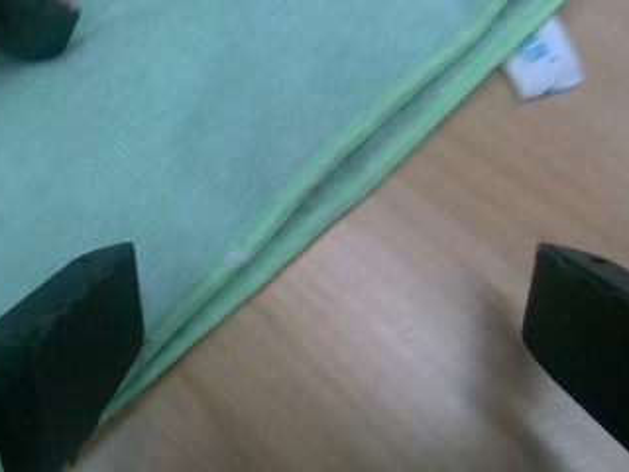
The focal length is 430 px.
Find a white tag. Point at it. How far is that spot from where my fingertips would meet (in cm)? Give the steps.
Where the fingertips would meet: at (327, 260), depth ≈ 11.2 cm
White tag: at (543, 56), depth ≈ 13.6 cm
Forward = object depth - fingertip depth = 13.6 - 11.2 = 2.4 cm
Right of the fingertips ≈ 7.1 cm
Down from the fingertips ≈ -6.4 cm
Distance = √(forward² + right² + down²) = √(2.4² + 7.1² + (-6.4)²) = 9.9 cm
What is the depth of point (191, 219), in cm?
11.9
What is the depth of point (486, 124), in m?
0.130
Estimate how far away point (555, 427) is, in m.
0.096
